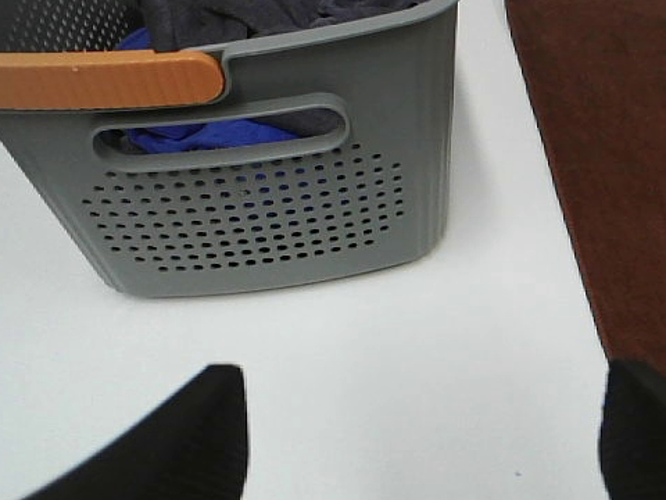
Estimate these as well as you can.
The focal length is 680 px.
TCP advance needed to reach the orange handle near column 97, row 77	0.189 m
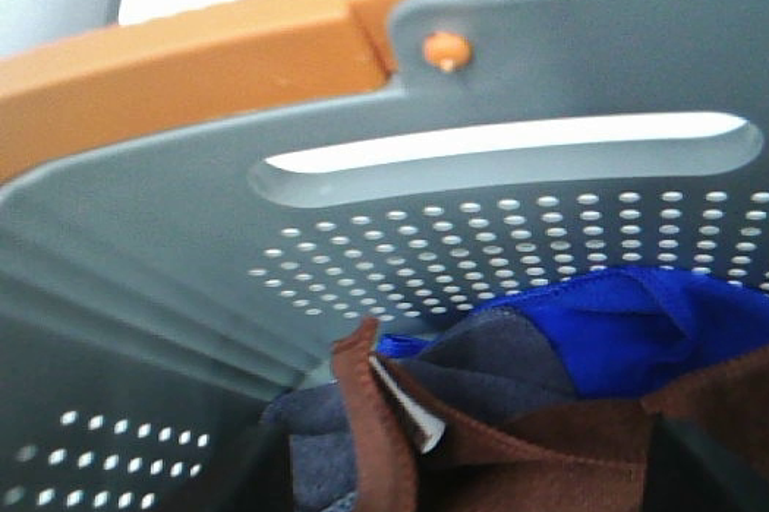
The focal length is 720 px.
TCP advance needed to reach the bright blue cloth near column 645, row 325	0.115 m
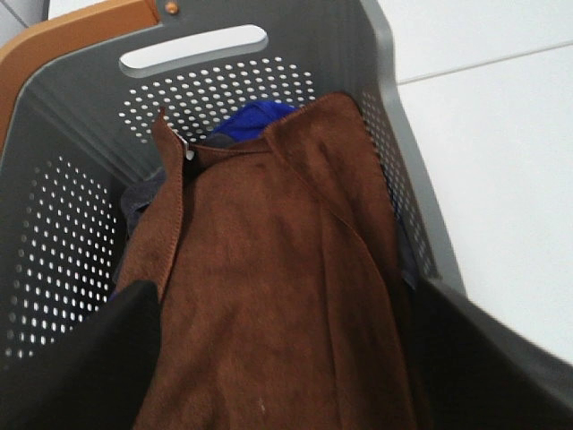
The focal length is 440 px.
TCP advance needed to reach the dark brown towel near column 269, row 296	0.133 m
